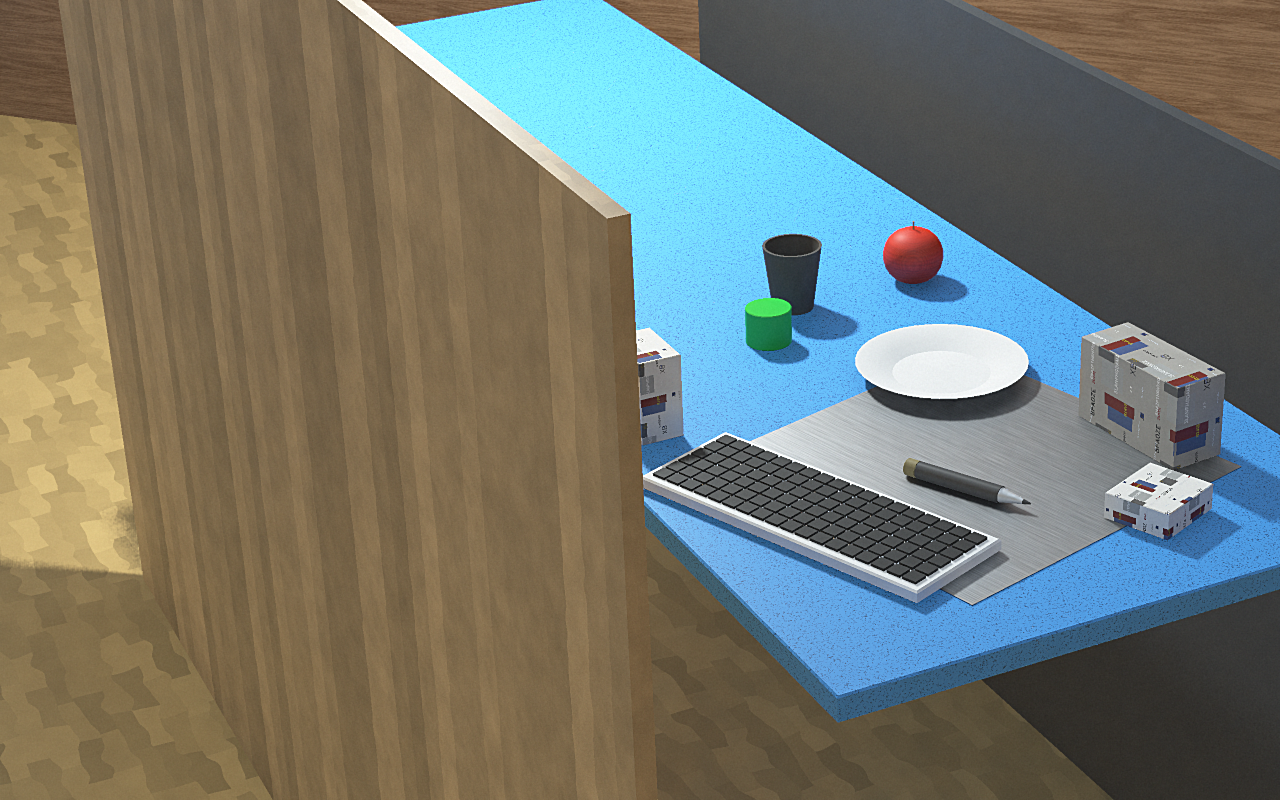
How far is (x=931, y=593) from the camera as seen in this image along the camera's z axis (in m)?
2.413

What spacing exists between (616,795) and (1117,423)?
74.1 centimetres

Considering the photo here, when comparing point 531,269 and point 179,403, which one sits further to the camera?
point 179,403

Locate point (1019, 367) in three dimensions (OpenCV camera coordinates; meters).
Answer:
(0.413, -0.035, 2.804)

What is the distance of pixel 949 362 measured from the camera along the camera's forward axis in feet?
9.352

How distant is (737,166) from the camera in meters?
3.422

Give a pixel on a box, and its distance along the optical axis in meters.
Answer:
[1158,501], 2.498 meters

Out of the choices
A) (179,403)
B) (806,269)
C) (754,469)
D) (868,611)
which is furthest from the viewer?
(179,403)

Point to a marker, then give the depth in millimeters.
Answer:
(960, 482), 2581 millimeters

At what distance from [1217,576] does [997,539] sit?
0.685 ft

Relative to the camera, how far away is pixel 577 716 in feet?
7.549

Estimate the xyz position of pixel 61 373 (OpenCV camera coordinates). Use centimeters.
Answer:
(-111.1, -5.1, 494.3)

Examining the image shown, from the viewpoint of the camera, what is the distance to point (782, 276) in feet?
9.726

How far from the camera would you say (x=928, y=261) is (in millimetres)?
3020

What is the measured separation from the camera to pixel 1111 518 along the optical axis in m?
2.526

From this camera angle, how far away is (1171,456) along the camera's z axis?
2.609m

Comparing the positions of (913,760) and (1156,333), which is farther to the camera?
(913,760)

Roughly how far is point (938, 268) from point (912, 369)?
23.9cm

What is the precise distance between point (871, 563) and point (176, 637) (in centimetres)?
188.7
